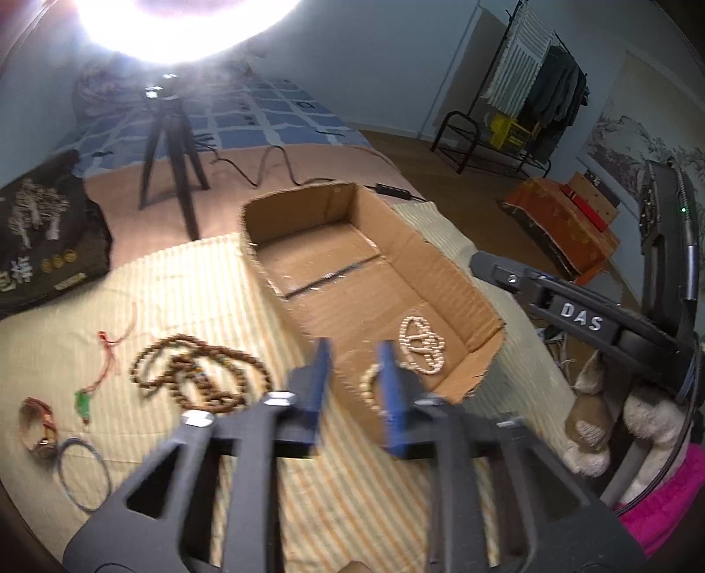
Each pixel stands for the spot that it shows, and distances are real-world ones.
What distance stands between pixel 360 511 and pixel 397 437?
0.164 m

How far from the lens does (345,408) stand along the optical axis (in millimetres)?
210

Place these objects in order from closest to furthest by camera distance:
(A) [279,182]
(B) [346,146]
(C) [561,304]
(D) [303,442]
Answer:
(D) [303,442], (C) [561,304], (A) [279,182], (B) [346,146]

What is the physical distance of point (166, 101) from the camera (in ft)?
0.629

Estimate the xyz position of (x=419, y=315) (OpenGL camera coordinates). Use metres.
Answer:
(0.074, -0.040, -0.295)

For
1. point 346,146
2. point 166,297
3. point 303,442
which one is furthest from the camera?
point 346,146

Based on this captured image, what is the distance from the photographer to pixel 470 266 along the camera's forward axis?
6.92 inches

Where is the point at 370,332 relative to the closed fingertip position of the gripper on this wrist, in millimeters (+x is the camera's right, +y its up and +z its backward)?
(17, -18, -136)

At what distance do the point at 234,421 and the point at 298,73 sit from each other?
1.684 meters

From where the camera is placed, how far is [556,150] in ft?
6.837

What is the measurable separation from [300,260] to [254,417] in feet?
0.792

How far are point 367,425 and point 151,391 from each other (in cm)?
18.2

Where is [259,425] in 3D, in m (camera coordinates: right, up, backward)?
(-0.026, -0.040, -0.064)

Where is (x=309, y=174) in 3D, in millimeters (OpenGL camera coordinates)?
(-77, 182, -446)

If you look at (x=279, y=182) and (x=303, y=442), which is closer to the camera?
(x=303, y=442)

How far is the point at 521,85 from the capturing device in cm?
129.4

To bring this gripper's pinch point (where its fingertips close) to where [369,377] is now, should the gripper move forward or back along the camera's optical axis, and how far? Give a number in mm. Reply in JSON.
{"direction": "forward", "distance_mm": 95}

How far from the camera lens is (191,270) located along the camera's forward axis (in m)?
0.255

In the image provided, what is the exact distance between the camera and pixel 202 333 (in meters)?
0.218

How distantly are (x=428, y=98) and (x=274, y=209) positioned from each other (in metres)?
1.975

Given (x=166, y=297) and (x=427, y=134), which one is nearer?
(x=166, y=297)

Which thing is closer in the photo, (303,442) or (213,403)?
(303,442)

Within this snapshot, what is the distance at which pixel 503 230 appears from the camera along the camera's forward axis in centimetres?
129.6

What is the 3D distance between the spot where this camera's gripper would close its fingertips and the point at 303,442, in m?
0.071

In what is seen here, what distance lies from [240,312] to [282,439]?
203 mm

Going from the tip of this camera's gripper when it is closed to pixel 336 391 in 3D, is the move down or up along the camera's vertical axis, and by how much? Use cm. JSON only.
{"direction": "down", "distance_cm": 5.4}

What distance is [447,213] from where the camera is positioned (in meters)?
1.225
